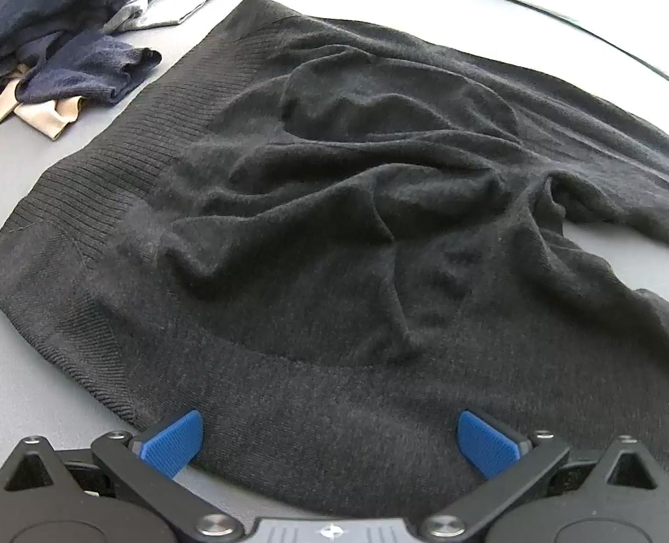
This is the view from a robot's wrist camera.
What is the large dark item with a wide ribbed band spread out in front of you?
A knit garment
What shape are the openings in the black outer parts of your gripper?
Roughly triangular
Tell me the distance from the viewpoint to pixel (195, 320). No need to be exact.
0.16 m
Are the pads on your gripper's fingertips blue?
Yes
Given the black knit sweater at (357, 193) and pixel (218, 501), return the one farther from the camera.
the black knit sweater at (357, 193)
How far does the camera sit from pixel (398, 50)? No need to be exact.
0.25 m
